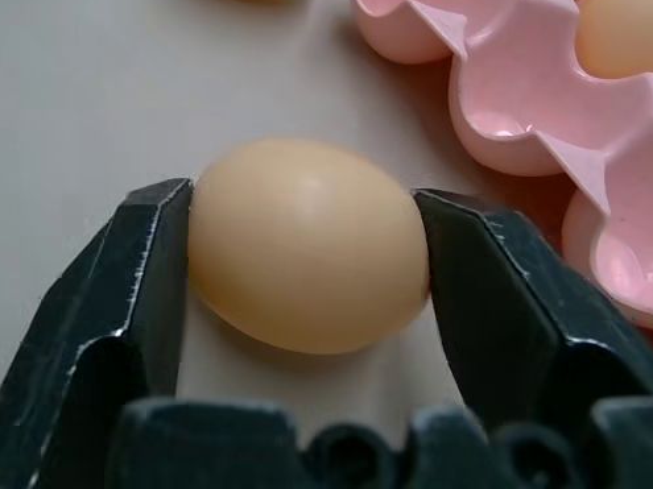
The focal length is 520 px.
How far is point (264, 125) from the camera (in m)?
0.134
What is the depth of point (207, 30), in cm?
14.8
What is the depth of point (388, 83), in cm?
15.5
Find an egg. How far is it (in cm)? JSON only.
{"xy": [309, 255], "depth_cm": 8.1}
